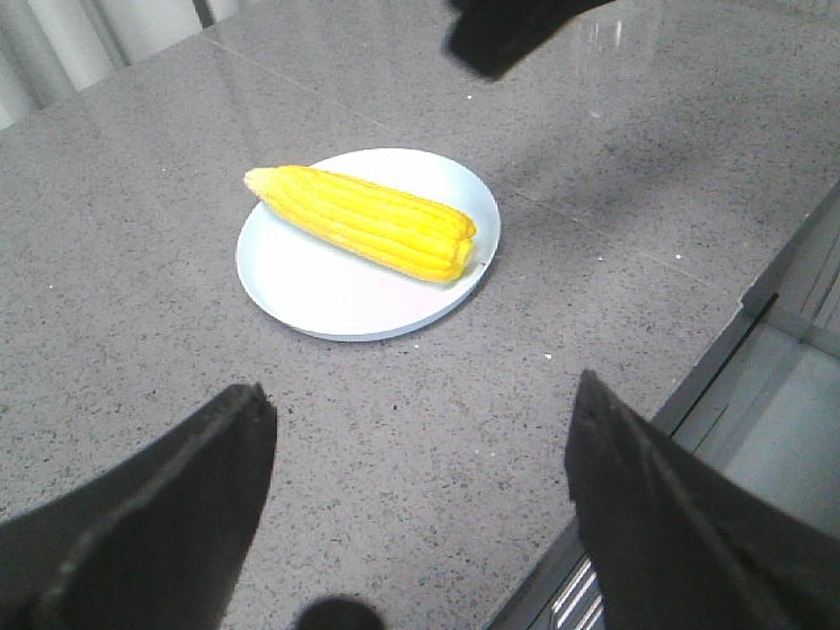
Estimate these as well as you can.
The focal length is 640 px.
Jaw opening for the corn, in centimetres? Roughly is fine. -> 5 cm.
How far does the plate lie from the point of view of this shot, in centimetres? Roughly is fine. -> 43 cm.
